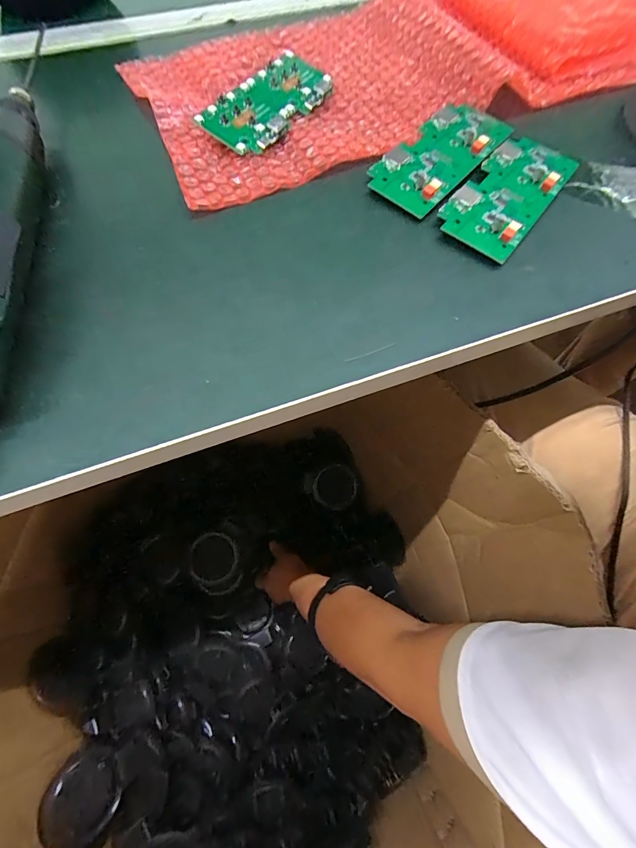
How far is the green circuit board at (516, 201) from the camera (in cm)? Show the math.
Edge pixels: (542, 145), (465, 245)
Physical size ≈ 8.5 cm
Size in the image = √((542 - 465)² + (245 - 145)²) = 126 px
Focal length ≈ 360 px
Depth = focal length × physical size / size in the image = 360 × 8.5 / 126 = 24.3 cm
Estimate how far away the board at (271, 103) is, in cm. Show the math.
Edge pixels: (219, 142), (315, 66)
Physical size ≈ 9.2 cm
Size in the image = √((315 - 219)² + (142 - 66)²) = 122 px
Depth = focal length × physical size / size in the image = 360 × 9.2 / 122 = 27.1 cm
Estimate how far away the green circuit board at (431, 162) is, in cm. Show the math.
Edge pixels: (389, 202), (484, 112)
Physical size ≈ 9.3 cm
Size in the image = √((484 - 389)² + (202 - 112)²) = 131 px
Depth = focal length × physical size / size in the image = 360 × 9.3 / 131 = 25.6 cm
